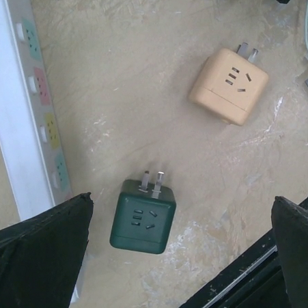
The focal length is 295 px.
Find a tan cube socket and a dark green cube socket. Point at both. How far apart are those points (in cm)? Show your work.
Tan cube socket: at (229, 86), depth ~ 27.5 cm
Dark green cube socket: at (143, 216), depth ~ 28.4 cm
Offset across the image ~ 14.9 cm
Depth offset = 28.4 - 27.5 = 0.9 cm
Distance = sqrt(offset across the image**2 + depth offset**2) = sqrt(14.9**2 + 0.9**2) = 14.9 cm
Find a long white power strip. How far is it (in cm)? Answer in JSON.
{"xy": [12, 103], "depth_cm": 22.6}
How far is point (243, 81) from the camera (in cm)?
27.6
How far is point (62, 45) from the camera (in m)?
0.297
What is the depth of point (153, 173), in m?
0.336
